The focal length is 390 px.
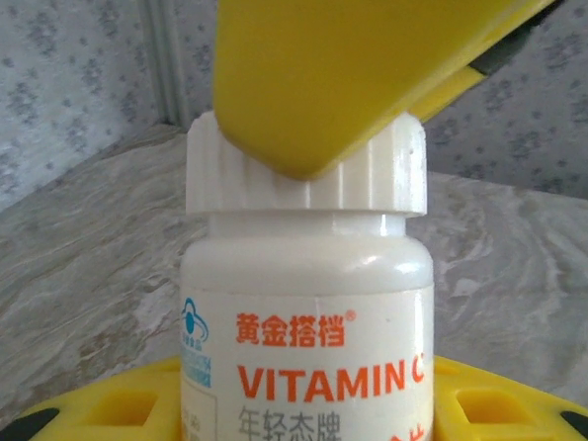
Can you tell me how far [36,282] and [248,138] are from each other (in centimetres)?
40.0

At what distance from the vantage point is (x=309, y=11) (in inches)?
1.53

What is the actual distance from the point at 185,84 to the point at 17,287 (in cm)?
45.5

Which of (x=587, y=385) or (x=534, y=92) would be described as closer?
(x=587, y=385)

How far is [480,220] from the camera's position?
465 mm

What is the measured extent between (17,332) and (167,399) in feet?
1.087

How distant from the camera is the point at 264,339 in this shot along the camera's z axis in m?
0.050

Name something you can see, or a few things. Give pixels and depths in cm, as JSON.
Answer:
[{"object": "white cylindrical plastic bottle", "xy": [306, 325], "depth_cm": 5.0}]

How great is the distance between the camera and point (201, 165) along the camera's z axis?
5.8 centimetres

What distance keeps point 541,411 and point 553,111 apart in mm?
597

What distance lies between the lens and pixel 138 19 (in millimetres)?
616

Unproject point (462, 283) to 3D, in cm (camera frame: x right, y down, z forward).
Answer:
(16.6, 6.2, 37.9)

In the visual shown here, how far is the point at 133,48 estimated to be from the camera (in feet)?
2.037

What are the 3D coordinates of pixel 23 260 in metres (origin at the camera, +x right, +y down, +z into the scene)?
(-0.271, 0.040, 0.389)

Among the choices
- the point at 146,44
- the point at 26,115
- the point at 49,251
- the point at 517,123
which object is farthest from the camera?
the point at 146,44

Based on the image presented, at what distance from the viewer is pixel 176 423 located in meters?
0.063

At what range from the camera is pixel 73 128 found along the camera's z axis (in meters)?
0.538

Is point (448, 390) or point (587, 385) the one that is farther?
point (587, 385)
